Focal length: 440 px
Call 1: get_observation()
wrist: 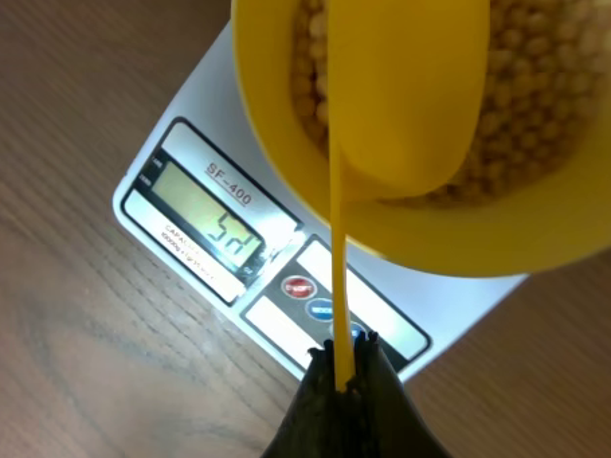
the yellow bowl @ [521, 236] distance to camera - 4.5 inches
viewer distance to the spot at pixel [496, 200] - 5.3 inches
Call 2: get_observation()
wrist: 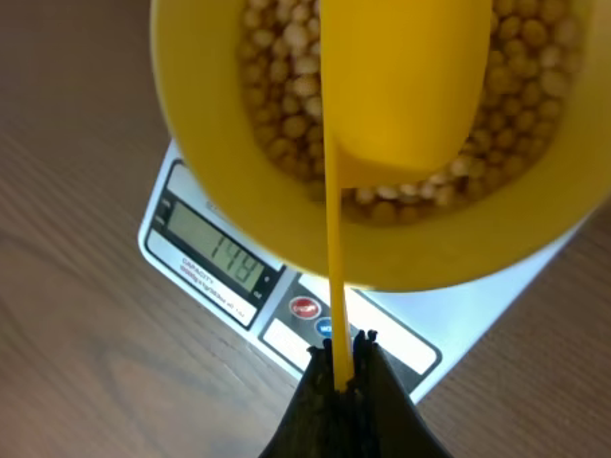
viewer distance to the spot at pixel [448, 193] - 5.0 inches
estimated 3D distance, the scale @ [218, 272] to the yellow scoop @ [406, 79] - 5.1 inches
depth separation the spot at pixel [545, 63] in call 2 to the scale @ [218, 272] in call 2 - 3.7 inches
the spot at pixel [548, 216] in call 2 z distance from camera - 3.7 inches
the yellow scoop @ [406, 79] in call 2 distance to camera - 4.5 inches
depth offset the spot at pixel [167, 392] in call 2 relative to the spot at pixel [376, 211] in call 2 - 5.0 inches
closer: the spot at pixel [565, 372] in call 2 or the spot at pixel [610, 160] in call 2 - the spot at pixel [610, 160] in call 2
